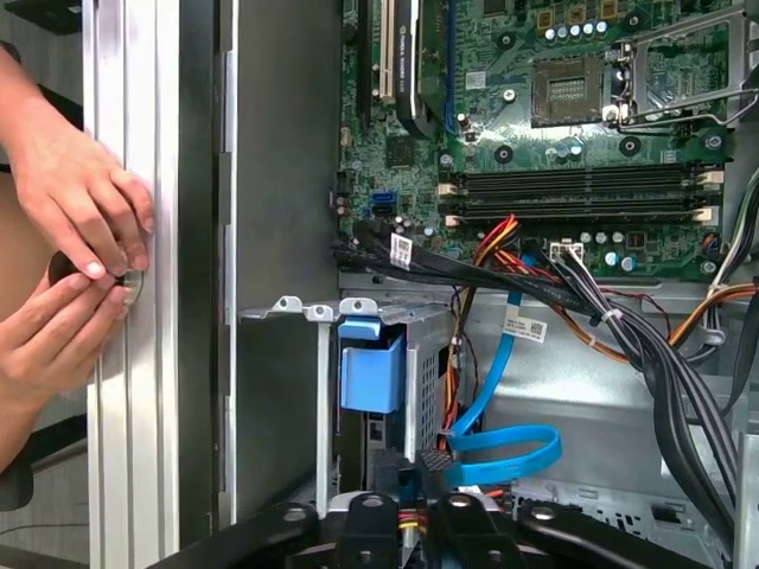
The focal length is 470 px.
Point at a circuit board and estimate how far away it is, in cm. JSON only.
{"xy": [523, 74], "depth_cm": 30.4}
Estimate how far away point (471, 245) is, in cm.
31.8
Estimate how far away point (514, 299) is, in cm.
26.7
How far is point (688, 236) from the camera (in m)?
0.275
